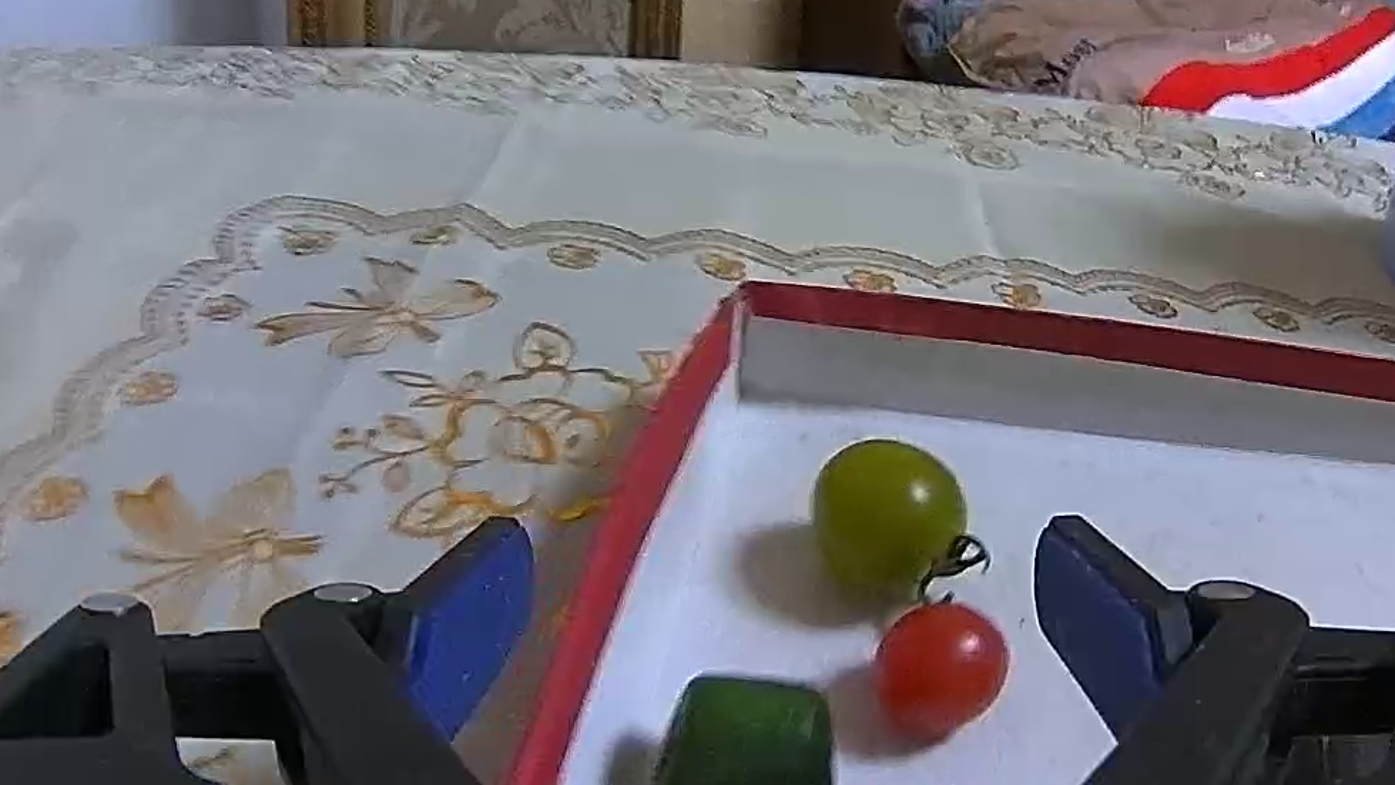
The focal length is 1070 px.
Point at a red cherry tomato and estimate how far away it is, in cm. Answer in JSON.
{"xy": [939, 670], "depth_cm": 19.1}
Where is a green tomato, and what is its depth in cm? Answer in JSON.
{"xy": [888, 513], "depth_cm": 22.4}
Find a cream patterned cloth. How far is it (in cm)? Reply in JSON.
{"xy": [227, 301], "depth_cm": 32.1}
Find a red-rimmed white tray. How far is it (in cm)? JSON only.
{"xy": [640, 486], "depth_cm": 22.1}
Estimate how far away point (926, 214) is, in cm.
43.9
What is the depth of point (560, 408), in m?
0.291
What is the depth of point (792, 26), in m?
1.257
